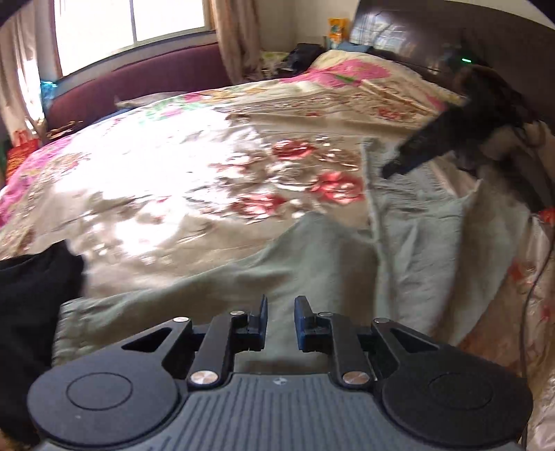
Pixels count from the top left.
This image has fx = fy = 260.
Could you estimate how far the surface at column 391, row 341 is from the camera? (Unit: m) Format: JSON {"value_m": 0.076}
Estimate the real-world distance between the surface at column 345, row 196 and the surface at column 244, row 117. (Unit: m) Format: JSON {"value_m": 0.447}
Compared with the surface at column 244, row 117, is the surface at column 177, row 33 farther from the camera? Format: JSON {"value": true}
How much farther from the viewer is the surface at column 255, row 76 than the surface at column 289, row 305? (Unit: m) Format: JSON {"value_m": 1.696}
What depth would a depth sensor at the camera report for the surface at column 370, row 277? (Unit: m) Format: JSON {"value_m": 0.217}
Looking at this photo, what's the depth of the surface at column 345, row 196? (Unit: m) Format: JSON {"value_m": 0.362}
